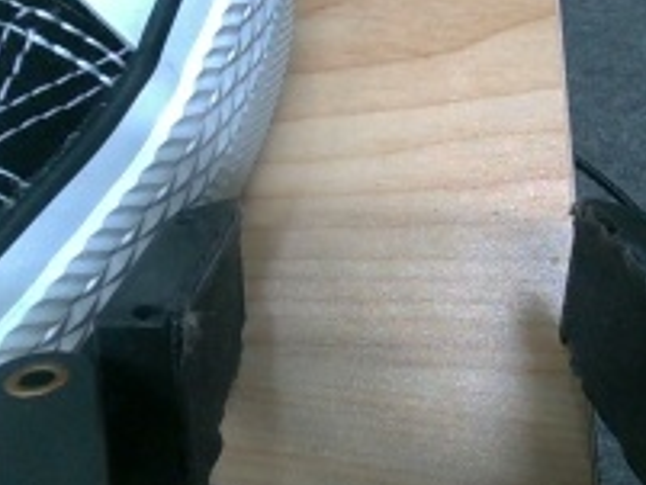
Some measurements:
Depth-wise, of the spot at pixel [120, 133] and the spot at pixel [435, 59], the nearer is the spot at pixel [120, 133].
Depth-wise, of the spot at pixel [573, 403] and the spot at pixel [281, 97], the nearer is the spot at pixel [573, 403].
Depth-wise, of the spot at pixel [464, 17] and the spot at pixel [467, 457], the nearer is the spot at pixel [467, 457].
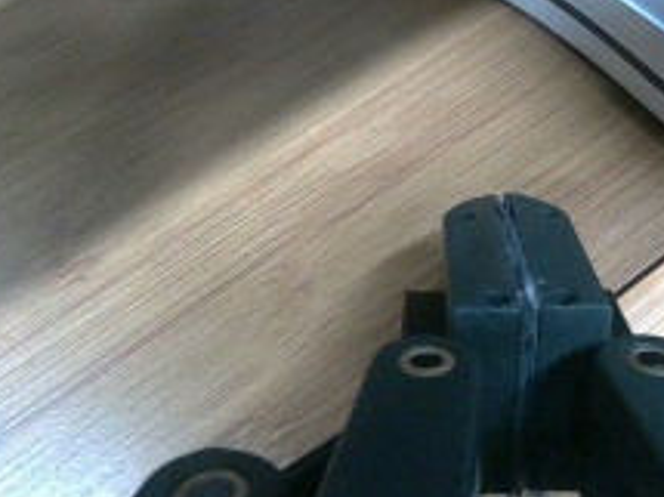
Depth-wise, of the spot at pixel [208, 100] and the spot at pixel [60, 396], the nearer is the spot at pixel [60, 396].
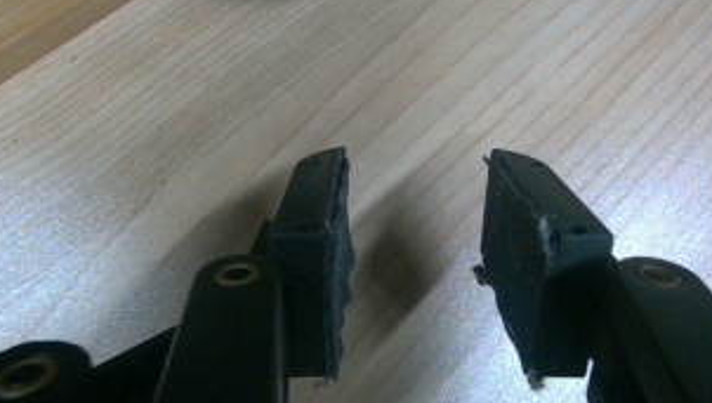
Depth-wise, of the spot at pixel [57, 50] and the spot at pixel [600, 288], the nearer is the spot at pixel [600, 288].
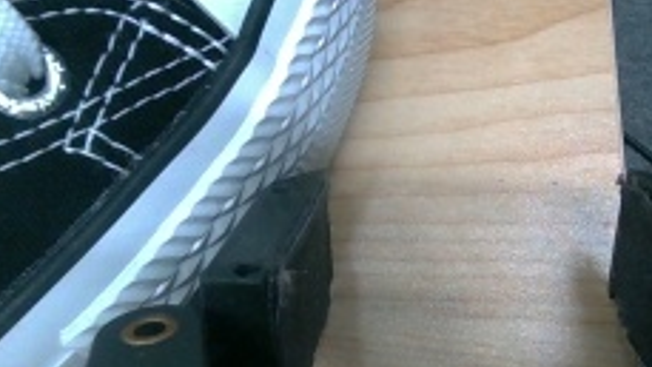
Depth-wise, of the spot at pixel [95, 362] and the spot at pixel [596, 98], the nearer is the spot at pixel [95, 362].
